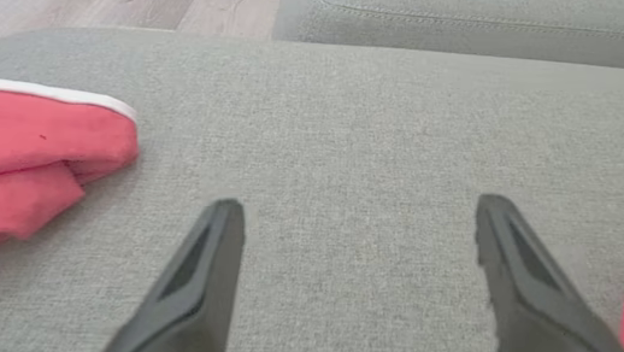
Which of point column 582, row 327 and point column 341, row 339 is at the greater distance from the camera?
I think point column 341, row 339.
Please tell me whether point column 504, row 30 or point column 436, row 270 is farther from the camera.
Point column 504, row 30 is further.
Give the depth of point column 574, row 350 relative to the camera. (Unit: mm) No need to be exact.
Roughly 73 mm from the viewpoint.
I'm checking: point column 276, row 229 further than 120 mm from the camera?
Yes
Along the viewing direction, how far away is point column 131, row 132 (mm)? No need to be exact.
Around 295 mm.
